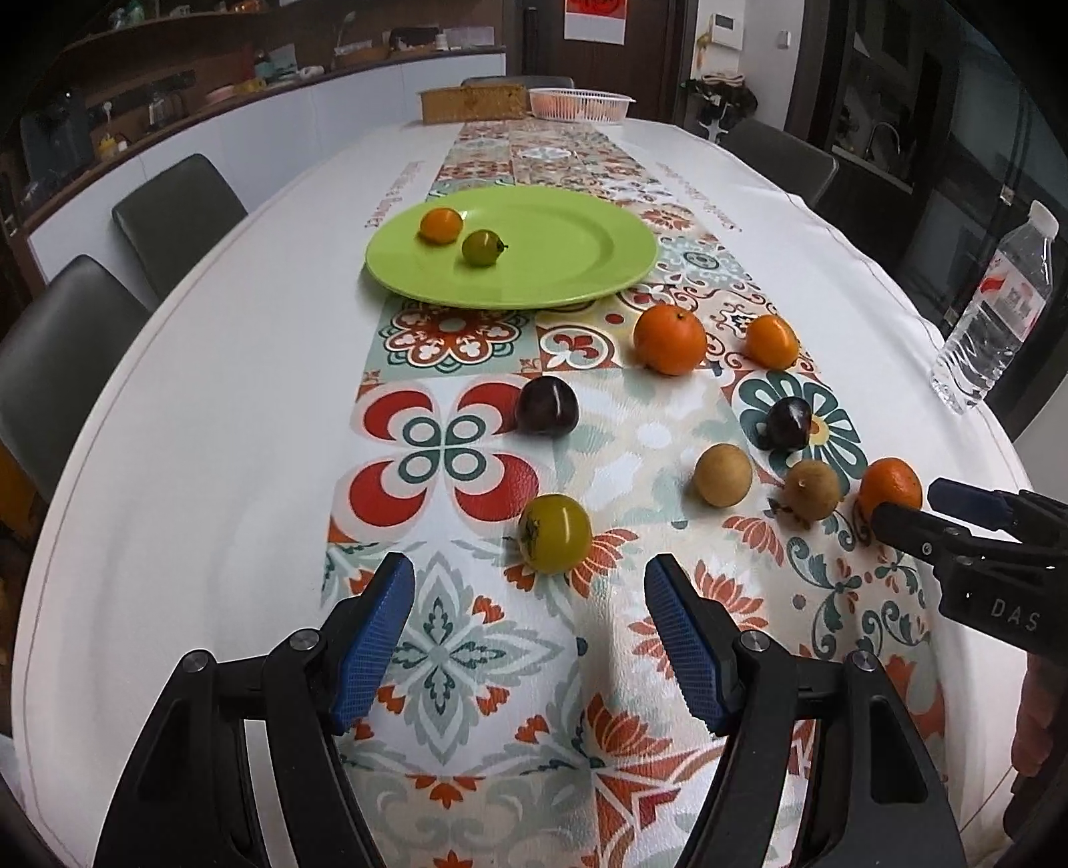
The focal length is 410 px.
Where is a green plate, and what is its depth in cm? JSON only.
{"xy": [568, 266], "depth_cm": 26.9}
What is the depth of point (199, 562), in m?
0.146
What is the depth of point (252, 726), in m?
0.107
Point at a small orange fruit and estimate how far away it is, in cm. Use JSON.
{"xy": [440, 225], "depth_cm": 27.6}
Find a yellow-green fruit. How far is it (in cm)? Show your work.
Location: (555, 532)
Opposite edges: (555, 494), (555, 575)
Apparent span = 575 - 494 = 81 px
Actual span ≈ 2.8 cm
Distance from the camera = focal length · actual span / apparent span = 410 · 2.8 / 81 = 14.2 cm
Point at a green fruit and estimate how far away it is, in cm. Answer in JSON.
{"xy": [481, 246], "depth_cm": 25.3}
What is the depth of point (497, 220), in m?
0.319
